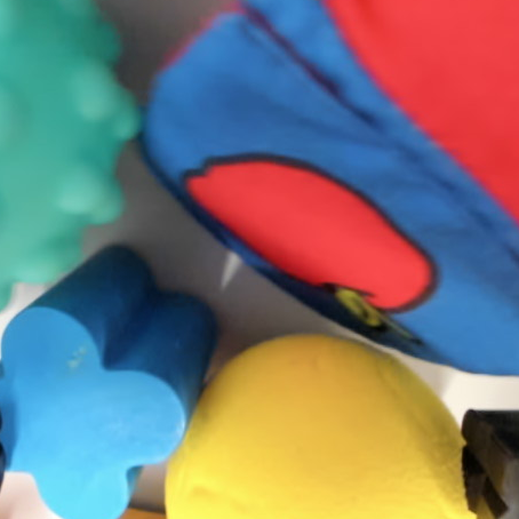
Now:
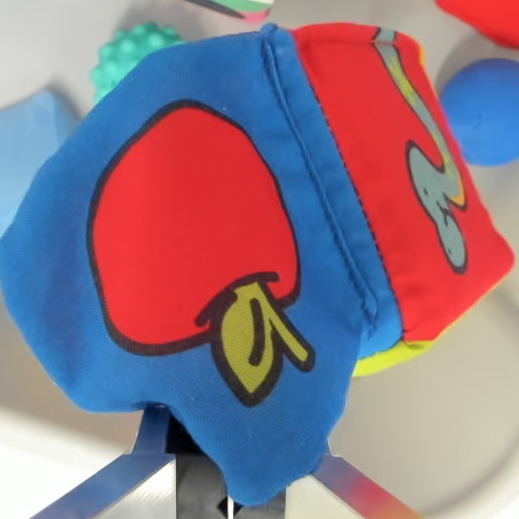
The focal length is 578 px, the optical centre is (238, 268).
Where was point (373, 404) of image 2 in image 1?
out of view
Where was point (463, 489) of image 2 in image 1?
out of view
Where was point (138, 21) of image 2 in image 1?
out of view
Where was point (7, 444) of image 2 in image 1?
out of view
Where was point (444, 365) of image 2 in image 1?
out of view
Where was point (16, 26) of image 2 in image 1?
out of view
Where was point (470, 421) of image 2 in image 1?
out of view
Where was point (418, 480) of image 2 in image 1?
out of view
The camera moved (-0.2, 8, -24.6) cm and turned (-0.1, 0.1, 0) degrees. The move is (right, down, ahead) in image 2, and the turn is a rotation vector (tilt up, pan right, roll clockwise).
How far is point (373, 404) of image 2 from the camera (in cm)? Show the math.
In image 1: out of view, so can't triangulate
Depth by eye ≈ 38.2 cm
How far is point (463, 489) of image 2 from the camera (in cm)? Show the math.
In image 1: out of view, so can't triangulate
Depth by eye ≈ 33.7 cm
